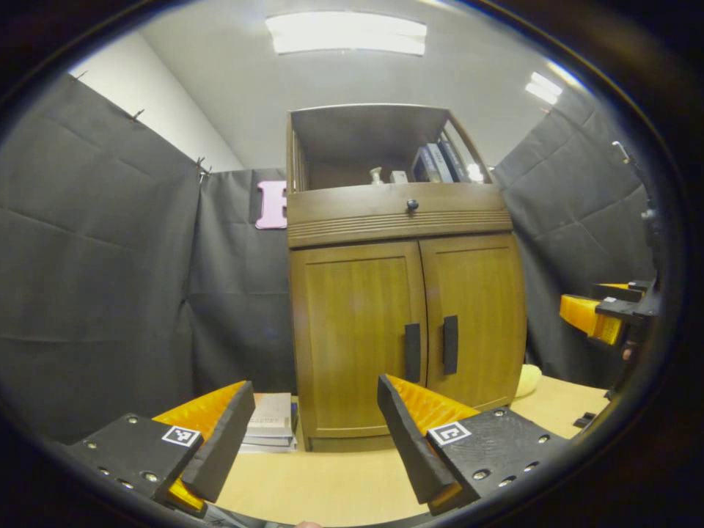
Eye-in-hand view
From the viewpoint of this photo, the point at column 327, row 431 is 47.7 centimeters away.
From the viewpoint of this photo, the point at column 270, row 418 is 51.3 centimeters away.
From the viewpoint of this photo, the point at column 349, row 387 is 50.0 centimeters away.
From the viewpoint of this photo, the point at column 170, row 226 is 95.3 centimeters away.
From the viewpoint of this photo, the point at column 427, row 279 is 54.4 centimeters away.
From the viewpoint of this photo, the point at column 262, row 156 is 246.5 centimeters away.
